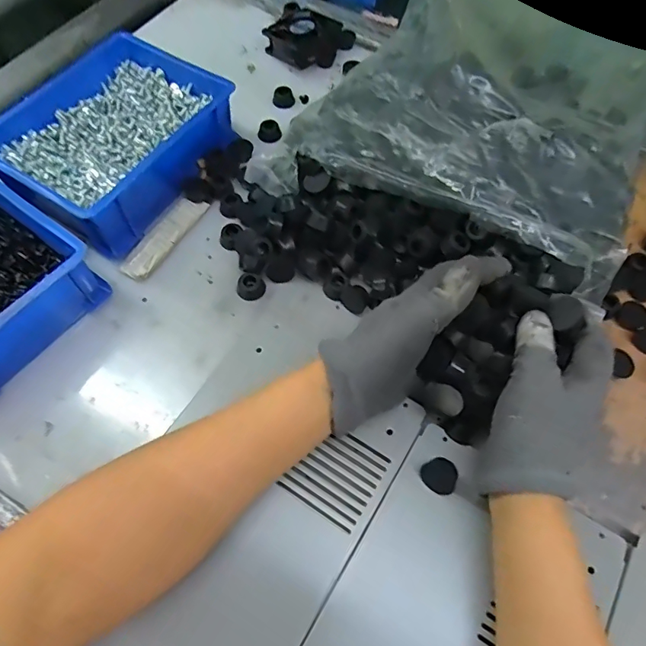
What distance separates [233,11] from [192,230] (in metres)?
0.335

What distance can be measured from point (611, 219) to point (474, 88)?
0.515 ft

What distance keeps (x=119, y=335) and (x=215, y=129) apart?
0.709 feet

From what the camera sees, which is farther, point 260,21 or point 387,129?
point 260,21

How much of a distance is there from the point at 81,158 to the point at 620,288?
49.5cm

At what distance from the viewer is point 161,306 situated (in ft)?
1.296

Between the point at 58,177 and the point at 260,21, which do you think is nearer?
the point at 58,177

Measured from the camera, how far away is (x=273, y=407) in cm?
28.3

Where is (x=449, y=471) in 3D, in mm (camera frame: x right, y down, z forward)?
(85, 101, 310)

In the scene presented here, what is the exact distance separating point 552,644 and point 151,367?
0.316 meters

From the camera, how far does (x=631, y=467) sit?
13.57 inches

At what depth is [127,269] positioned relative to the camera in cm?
40.1

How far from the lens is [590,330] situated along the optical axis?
305mm

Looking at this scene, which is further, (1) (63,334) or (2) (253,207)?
(2) (253,207)

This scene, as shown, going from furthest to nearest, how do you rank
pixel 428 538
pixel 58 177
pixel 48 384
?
pixel 58 177
pixel 48 384
pixel 428 538

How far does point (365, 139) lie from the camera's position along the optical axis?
402 millimetres

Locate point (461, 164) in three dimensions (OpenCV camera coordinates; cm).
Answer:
(11.2, -12.8, 37.8)

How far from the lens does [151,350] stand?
0.374 metres

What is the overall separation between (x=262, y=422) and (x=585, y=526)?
23.4 centimetres

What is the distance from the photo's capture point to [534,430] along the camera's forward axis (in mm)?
272

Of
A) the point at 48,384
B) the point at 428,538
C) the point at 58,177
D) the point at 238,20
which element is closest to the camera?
the point at 428,538

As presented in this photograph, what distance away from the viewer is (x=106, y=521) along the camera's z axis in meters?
0.241

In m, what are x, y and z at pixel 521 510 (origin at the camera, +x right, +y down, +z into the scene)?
(0.115, 0.108, 0.266)
